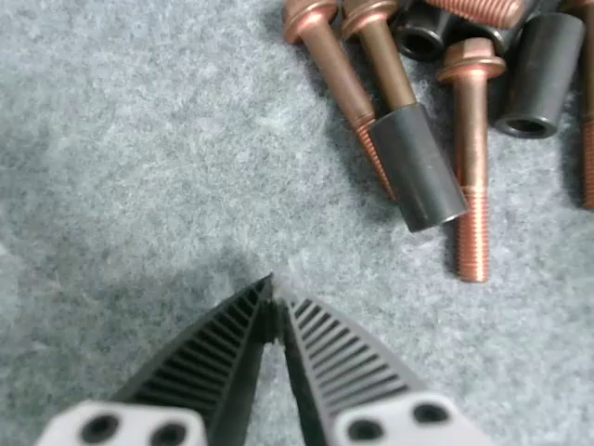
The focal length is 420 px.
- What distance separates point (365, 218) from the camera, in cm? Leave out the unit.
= 13.5
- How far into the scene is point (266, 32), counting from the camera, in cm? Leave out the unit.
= 14.3
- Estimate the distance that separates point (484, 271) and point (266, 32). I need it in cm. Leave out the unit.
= 10.5
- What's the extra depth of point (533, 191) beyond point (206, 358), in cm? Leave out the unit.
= 3.8
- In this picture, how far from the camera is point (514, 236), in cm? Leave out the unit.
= 13.0
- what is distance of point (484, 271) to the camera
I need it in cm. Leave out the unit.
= 12.6
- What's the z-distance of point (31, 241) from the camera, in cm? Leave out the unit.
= 14.3
